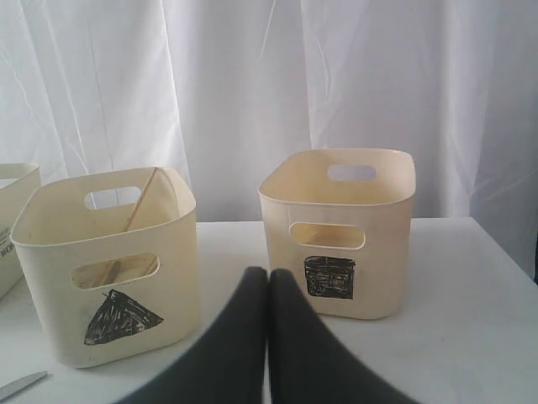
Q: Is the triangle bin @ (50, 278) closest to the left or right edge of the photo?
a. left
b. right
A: a
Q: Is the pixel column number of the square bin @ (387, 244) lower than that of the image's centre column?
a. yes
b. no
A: b
